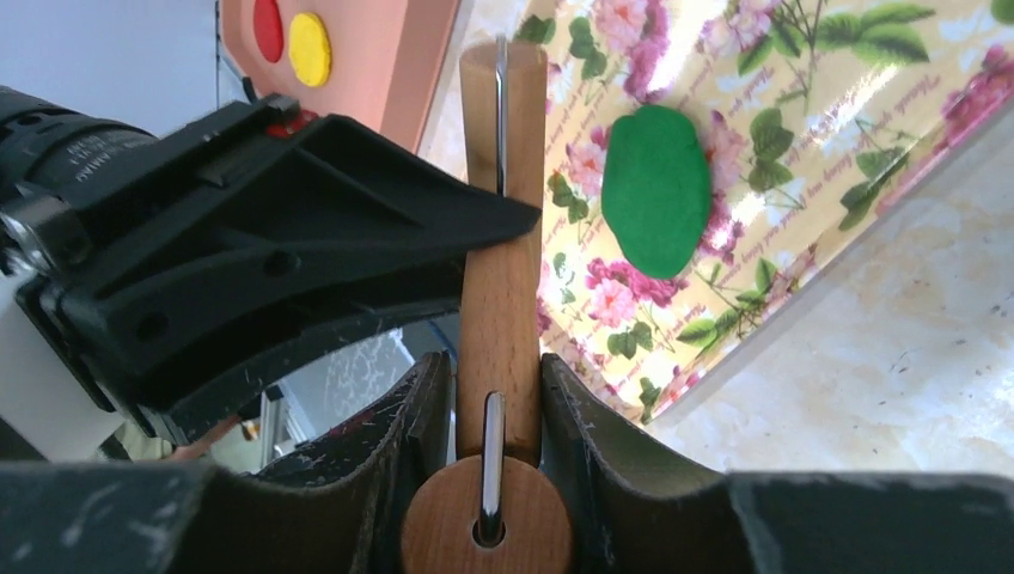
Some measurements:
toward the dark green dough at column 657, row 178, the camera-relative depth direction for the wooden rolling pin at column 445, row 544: farther
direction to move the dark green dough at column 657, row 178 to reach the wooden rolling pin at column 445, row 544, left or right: left
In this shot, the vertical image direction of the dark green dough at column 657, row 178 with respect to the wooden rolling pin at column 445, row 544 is up.
